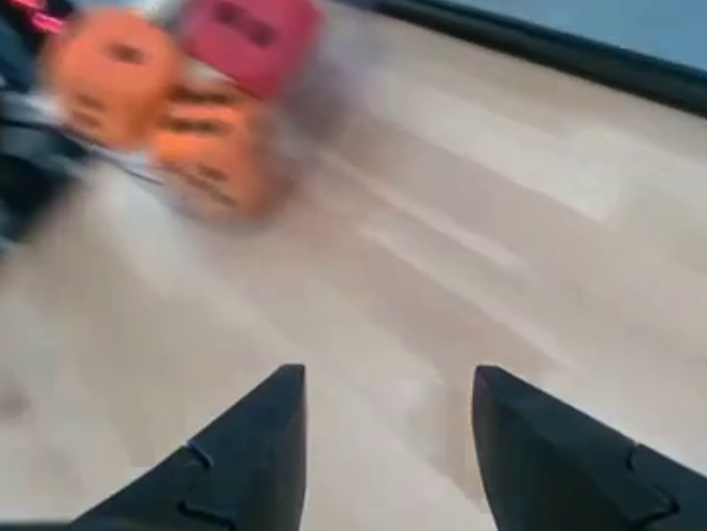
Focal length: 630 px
Q1. For the point at column 558, row 355 and the point at column 494, row 468, whose distance to the camera is larger?
A1. point at column 558, row 355

Q2. How far off is the point at column 250, row 314 from whoever took this picture (mm)? Digits only.
A2. 482

Q3. For this photo, is the point at column 49, row 343 or the point at column 564, row 446 closer to the camera?
A3. point at column 564, row 446

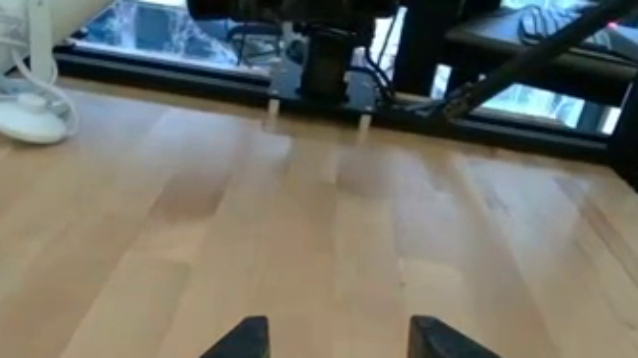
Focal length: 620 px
Q4. For the point at column 432, row 347 and the point at column 213, row 242, whose distance to the camera is larger?
A4. point at column 213, row 242

Q5. How far off is the point at column 332, row 318 from whoever took this picture (mm)? Digits only.
A5. 363

Q6. For this photo, is the point at column 129, row 282 or the point at column 242, row 242 closer to the camera?
A6. point at column 129, row 282

